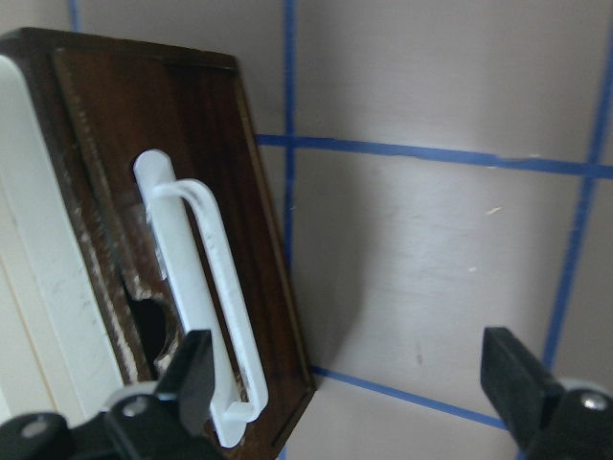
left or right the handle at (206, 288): left
